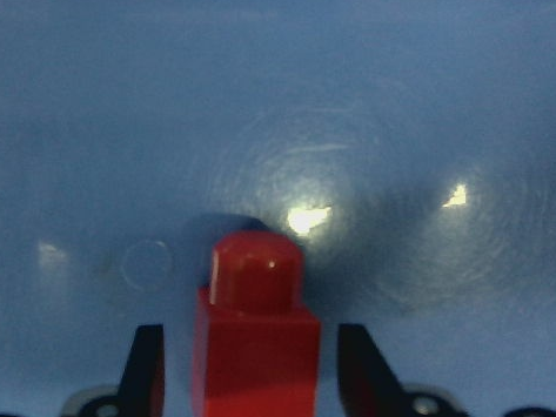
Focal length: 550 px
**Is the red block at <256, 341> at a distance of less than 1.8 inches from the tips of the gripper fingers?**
yes

